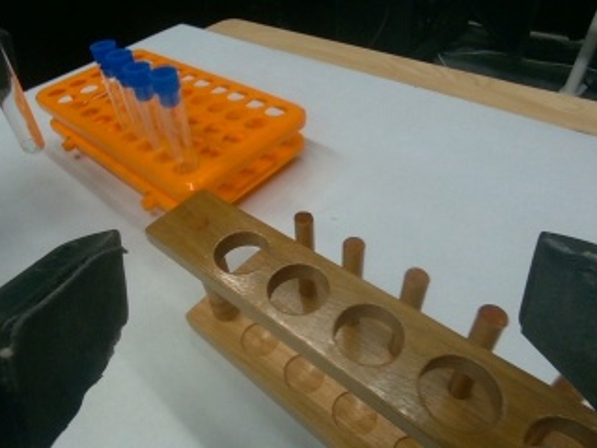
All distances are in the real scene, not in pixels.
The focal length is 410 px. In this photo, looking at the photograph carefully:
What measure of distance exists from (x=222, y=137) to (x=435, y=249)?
0.167 meters

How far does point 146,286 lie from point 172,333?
0.141ft

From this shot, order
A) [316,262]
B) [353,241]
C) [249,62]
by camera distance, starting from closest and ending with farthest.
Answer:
[316,262], [353,241], [249,62]

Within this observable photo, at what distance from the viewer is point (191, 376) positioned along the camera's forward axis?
0.712ft

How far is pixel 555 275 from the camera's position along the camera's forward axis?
3.05 inches

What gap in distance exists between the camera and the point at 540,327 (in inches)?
3.23

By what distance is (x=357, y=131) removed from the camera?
0.371 metres

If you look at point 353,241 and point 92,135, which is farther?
point 92,135

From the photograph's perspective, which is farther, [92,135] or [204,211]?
[92,135]

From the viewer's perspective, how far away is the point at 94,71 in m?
0.404

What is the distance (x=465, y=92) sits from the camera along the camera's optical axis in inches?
17.51

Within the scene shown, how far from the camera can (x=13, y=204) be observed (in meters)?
0.333

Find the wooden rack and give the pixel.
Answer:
(372,327)

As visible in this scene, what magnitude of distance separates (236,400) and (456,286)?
0.469 feet

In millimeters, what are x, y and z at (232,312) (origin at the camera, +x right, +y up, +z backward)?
(-36, -48, -220)

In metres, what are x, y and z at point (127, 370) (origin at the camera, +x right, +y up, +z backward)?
(-0.095, -0.082, -0.221)

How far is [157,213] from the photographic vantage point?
0.311m

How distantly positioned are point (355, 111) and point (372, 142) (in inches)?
2.24
